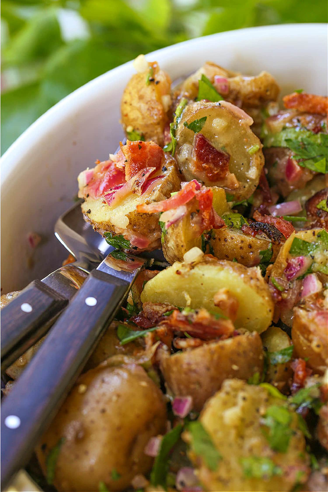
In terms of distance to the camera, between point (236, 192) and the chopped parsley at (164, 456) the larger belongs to point (236, 192).
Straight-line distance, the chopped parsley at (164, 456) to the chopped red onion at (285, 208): 12.1 cm.
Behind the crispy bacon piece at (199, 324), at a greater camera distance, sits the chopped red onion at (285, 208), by 6.4 cm.
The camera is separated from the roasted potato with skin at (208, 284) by 23.7 cm.
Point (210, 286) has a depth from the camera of 23.7 cm.
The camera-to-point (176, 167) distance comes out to 27.2 cm.
